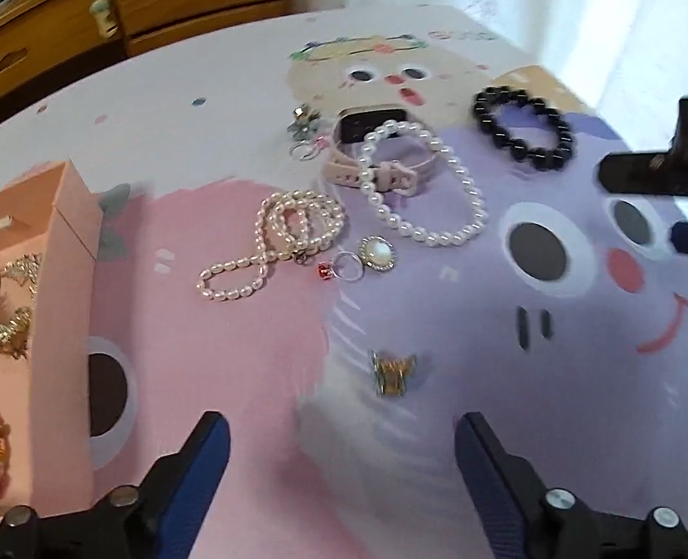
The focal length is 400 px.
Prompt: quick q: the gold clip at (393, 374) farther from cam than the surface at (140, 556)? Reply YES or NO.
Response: YES

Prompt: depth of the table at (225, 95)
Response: 27cm

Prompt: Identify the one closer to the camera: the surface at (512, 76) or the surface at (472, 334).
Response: the surface at (472, 334)

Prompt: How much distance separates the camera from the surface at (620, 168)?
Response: 13cm

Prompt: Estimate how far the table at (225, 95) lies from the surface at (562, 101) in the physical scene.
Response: 30cm

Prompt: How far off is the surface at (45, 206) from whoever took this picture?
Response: 18cm

